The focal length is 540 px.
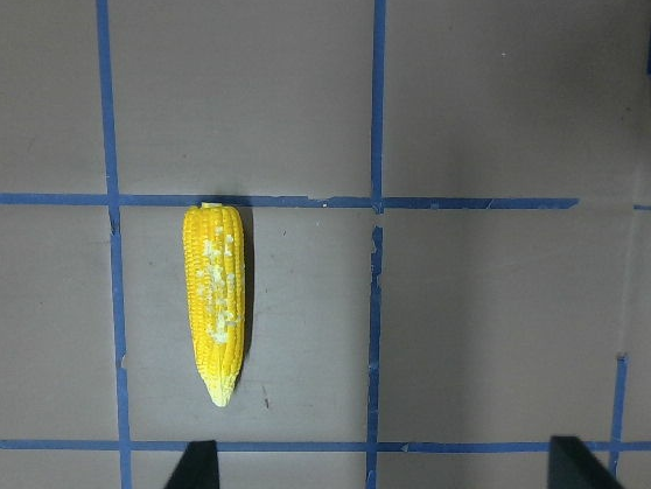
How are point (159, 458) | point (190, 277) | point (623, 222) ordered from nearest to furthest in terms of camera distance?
point (190, 277), point (623, 222), point (159, 458)

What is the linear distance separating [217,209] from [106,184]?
113 mm

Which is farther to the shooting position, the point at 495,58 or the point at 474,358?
the point at 474,358

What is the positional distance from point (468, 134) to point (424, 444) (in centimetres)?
29.8

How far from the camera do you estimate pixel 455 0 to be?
46.8cm

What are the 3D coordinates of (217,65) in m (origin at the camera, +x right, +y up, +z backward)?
(-0.094, 0.155, -0.477)

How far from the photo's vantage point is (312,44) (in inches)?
18.67

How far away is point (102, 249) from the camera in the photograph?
1.641ft

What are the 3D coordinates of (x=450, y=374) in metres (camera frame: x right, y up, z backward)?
(0.120, -0.124, -0.514)

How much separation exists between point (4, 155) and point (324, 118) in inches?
11.32

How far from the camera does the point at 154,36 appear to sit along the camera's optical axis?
0.47 m

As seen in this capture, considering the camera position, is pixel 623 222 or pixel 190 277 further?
pixel 623 222

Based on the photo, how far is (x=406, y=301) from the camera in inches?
19.87

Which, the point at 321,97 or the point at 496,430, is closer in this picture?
the point at 321,97

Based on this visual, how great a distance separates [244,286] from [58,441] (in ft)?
0.81

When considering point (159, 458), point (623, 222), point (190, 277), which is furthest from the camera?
point (159, 458)

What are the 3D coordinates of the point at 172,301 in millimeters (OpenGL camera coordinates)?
(-143, -53, -507)

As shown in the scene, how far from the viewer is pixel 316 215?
1.622 ft

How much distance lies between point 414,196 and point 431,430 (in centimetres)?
22.8

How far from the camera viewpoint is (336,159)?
487 mm

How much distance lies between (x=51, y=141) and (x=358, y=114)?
0.896 ft

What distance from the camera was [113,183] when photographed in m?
0.49

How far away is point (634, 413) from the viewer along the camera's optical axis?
20.41 inches
